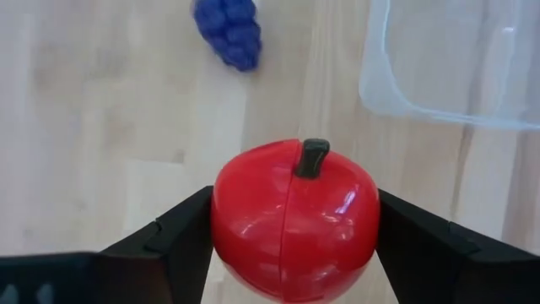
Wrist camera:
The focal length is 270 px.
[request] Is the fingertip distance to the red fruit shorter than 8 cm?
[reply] Yes
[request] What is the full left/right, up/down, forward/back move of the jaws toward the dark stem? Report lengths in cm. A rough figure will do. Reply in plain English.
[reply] About 0 cm to the right, 3 cm up and 2 cm back.
